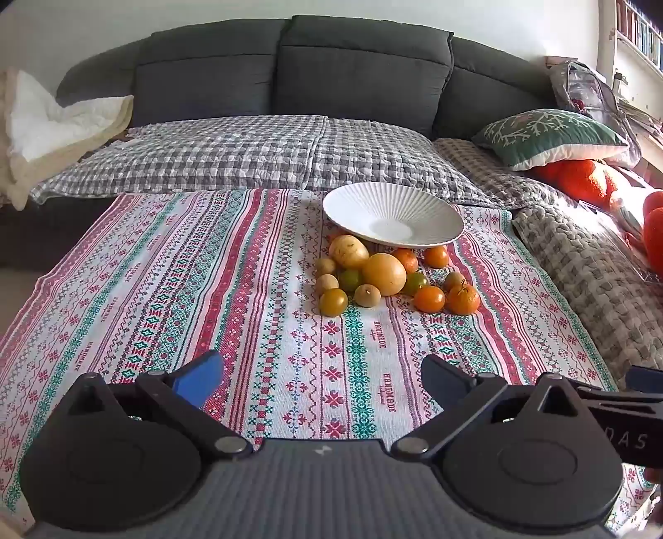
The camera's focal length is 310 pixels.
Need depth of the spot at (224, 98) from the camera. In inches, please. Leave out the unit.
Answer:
35.2
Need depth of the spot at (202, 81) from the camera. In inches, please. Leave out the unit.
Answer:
34.2
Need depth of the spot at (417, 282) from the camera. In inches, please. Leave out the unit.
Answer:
13.4
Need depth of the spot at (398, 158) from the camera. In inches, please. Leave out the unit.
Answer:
22.8
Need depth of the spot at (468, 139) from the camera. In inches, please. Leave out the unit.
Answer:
34.5
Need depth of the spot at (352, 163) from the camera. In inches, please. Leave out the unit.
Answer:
21.8
